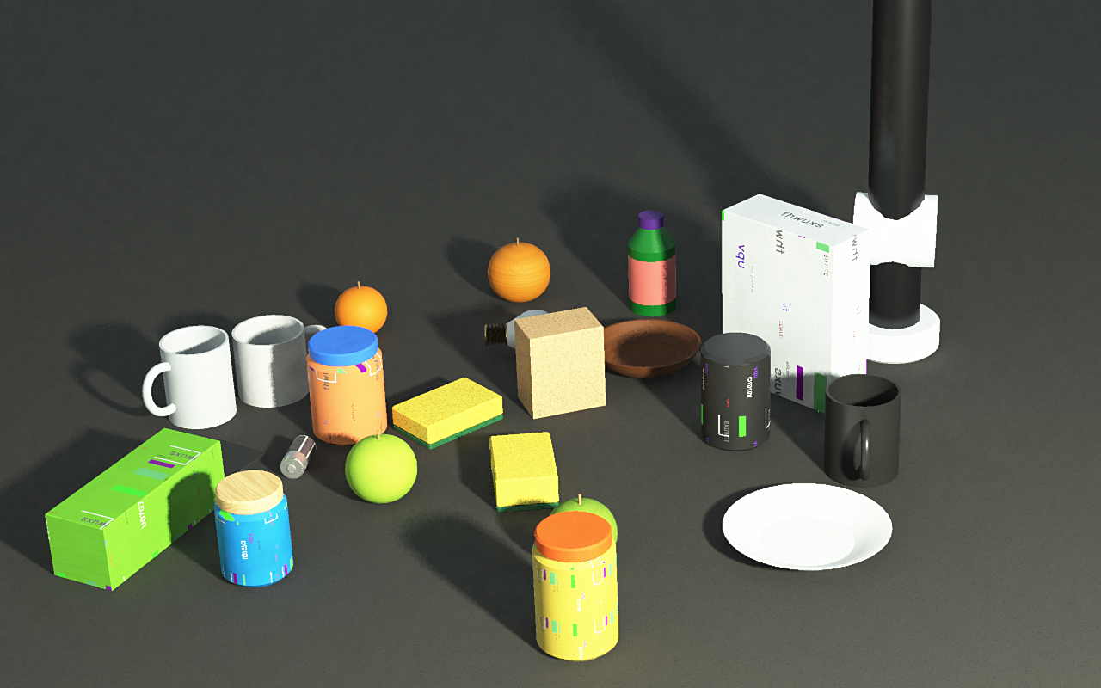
depth separation the jar at <346, 385> to point <78, 42> - 1.35 m
direct distance the mug at <862, 430>–the sponge at <524, 472> - 0.35 m
the sponge at <524, 472> distance from lens - 2.29 m
the mug at <862, 430> camera range - 2.26 m
point <842, 217> z distance from camera - 2.95 m
sensor-to-point <727, 521> distance - 2.22 m
point <823, 223> range from camera - 2.42 m
viewer distance to point <201, 385> - 2.46 m
